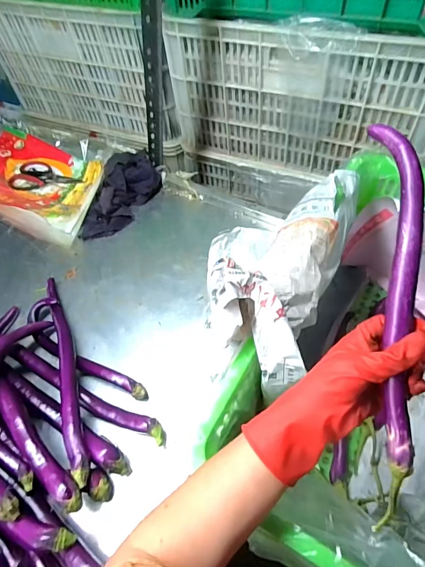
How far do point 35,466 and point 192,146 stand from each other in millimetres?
783

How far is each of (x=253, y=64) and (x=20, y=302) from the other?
0.65 meters

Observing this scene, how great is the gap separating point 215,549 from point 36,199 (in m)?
0.76

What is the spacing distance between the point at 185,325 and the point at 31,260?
1.182 ft

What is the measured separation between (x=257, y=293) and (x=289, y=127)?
51.5 centimetres

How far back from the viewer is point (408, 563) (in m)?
0.35

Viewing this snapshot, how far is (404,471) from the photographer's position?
313mm

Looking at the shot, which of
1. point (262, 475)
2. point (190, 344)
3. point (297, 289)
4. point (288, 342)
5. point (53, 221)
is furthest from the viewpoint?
point (53, 221)

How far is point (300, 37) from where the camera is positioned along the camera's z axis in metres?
0.63

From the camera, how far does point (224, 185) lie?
1.02 meters

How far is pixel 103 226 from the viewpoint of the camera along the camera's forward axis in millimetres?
760

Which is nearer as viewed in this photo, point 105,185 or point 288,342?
point 288,342

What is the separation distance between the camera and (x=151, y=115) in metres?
0.73

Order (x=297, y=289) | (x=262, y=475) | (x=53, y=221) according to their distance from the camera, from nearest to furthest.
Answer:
(x=262, y=475), (x=297, y=289), (x=53, y=221)

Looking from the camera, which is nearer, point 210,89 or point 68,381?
point 68,381

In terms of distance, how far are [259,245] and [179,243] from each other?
162 mm

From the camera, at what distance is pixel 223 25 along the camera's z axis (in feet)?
2.25

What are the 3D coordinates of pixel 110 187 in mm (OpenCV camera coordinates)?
(-214, -202, 761)

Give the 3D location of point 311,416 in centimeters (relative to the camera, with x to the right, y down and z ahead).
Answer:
(8.9, 11.9, 32.5)

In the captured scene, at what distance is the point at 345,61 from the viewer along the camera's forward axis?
0.64m

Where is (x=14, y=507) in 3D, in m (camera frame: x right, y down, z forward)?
(-0.232, 0.261, 0.424)

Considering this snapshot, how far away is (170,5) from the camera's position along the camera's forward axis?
2.279 feet

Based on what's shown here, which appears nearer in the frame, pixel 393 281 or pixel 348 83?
pixel 393 281
